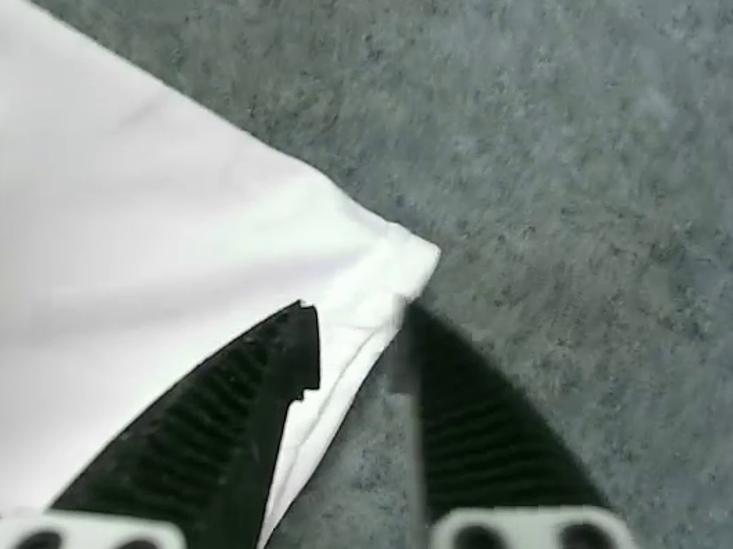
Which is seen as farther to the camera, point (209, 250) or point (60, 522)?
point (209, 250)

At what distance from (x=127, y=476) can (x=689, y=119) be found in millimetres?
238

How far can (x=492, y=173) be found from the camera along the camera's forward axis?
231 millimetres

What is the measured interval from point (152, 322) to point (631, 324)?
0.179 meters

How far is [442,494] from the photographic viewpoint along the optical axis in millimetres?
87

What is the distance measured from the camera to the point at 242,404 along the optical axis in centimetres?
10.2

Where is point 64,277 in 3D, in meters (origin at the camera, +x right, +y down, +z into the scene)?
(-0.102, 0.001, 0.207)

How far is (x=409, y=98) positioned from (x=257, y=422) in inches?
5.99

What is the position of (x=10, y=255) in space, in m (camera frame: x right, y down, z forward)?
(-0.118, -0.006, 0.203)

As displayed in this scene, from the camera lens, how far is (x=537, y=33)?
22.9 cm

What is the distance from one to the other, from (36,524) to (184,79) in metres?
0.170

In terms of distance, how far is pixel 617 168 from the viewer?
240mm

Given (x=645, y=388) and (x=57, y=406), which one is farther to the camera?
(x=645, y=388)

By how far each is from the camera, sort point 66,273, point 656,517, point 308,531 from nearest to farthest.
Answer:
point 66,273 < point 308,531 < point 656,517

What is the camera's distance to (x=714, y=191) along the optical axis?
0.816 feet

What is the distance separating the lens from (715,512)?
10.45 inches

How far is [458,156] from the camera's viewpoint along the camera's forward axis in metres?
0.228

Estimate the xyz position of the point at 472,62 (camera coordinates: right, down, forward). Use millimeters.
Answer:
(38, -76, 225)

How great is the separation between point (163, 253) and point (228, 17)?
0.085 meters

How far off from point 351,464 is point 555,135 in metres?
0.143

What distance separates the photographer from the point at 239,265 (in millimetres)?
216

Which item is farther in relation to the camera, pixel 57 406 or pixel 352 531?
pixel 352 531

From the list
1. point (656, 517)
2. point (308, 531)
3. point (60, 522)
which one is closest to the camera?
point (60, 522)
